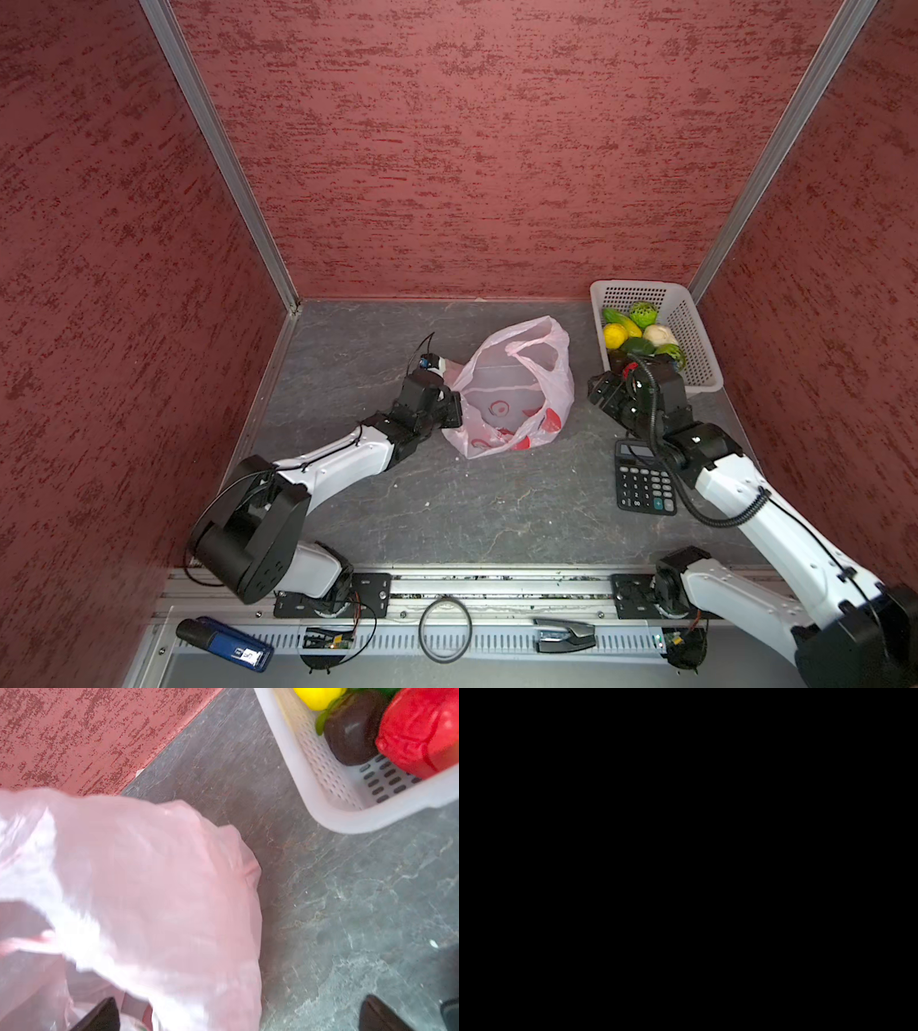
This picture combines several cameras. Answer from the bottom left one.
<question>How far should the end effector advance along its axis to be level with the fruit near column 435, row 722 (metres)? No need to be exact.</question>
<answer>0.14 metres</answer>
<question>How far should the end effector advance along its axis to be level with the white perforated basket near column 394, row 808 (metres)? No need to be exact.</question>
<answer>0.09 metres</answer>
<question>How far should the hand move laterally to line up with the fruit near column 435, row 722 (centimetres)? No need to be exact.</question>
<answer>14 centimetres right</answer>
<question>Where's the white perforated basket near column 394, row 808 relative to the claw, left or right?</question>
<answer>right</answer>
